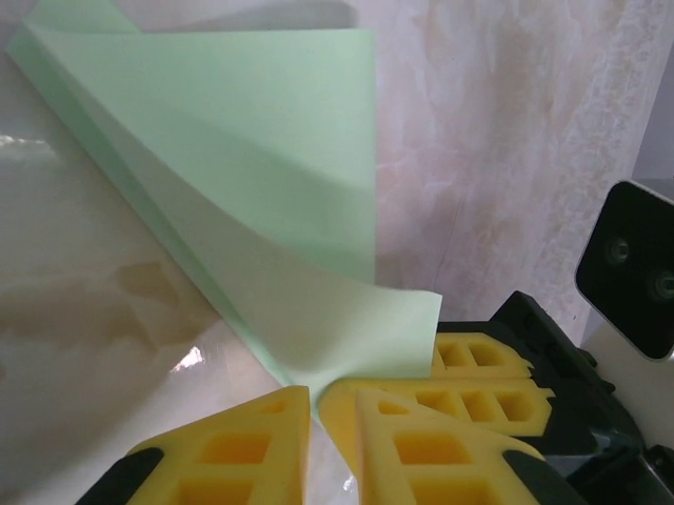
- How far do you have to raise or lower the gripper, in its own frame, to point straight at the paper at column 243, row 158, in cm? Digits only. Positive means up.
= +5
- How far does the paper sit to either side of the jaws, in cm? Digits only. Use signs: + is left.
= +2
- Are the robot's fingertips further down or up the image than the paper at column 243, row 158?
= Down.
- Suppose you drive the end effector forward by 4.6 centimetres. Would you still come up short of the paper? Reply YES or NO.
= NO.
